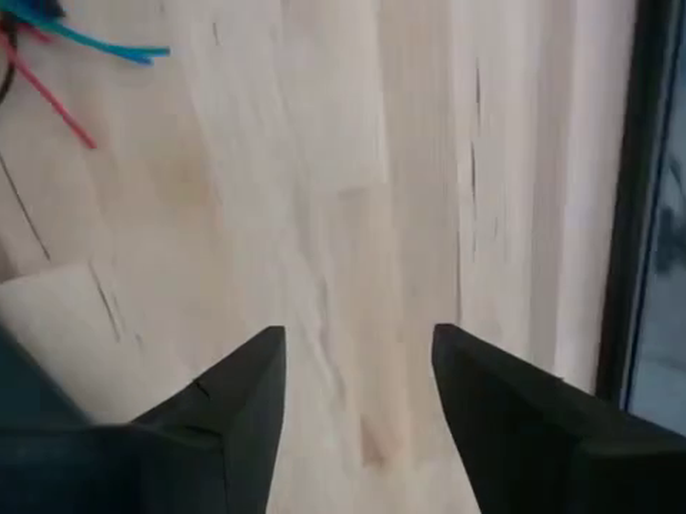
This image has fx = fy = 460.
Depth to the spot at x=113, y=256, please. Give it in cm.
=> 17.6
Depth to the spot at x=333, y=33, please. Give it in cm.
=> 19.6
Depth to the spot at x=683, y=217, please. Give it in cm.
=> 198.1
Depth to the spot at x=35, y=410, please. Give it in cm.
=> 17.6
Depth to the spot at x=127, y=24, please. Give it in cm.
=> 15.8
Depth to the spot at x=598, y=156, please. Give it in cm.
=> 30.1
